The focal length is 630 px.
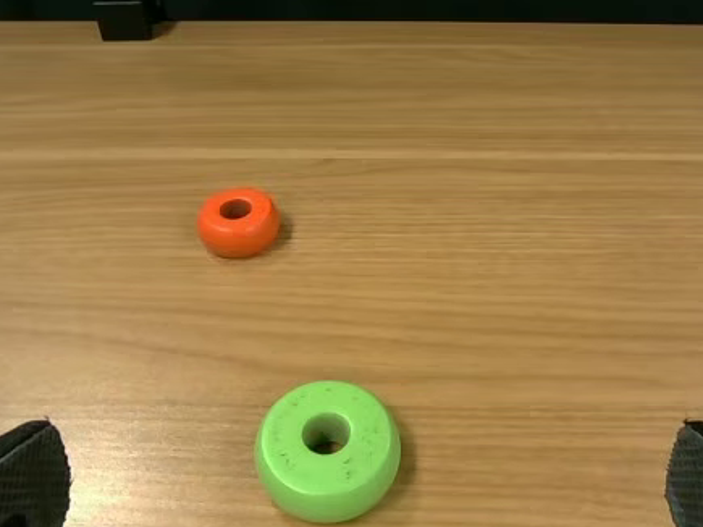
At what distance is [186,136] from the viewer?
42.7 cm

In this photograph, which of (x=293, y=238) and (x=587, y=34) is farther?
(x=587, y=34)

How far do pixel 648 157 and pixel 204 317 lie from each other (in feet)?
0.965

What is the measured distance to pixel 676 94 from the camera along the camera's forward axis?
461mm

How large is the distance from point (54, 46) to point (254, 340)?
40.8 centimetres

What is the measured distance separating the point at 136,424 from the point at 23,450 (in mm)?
184

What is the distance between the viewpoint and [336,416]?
23.8 cm

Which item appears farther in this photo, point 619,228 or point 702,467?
point 619,228

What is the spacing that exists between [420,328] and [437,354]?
16 millimetres

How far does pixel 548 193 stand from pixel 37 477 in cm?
33.3

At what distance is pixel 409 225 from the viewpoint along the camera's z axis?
352 millimetres

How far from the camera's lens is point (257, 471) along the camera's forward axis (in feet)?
0.799

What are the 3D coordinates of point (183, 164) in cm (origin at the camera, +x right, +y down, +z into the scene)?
(-10.8, -6.4, 40.3)

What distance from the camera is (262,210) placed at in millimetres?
331

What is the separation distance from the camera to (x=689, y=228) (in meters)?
0.344

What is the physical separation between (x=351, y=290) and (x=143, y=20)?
0.372 metres

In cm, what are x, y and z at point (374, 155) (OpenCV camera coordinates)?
(1.5, -7.0, 40.5)

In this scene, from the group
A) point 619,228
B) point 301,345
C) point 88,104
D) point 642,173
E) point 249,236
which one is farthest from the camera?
point 88,104

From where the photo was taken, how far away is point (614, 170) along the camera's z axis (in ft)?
1.274

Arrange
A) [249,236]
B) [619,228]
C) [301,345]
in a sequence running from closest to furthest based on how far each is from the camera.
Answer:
[301,345]
[249,236]
[619,228]

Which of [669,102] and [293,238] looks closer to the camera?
[293,238]

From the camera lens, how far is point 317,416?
238 mm

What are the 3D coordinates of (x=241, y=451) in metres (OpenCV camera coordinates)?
(-0.043, 0.073, 0.250)
